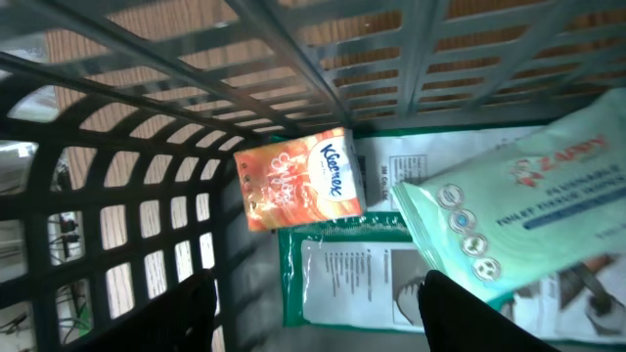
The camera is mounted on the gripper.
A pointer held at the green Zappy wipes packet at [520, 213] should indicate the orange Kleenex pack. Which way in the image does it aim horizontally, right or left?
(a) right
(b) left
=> b
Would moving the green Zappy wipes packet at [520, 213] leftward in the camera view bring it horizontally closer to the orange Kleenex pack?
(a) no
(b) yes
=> b
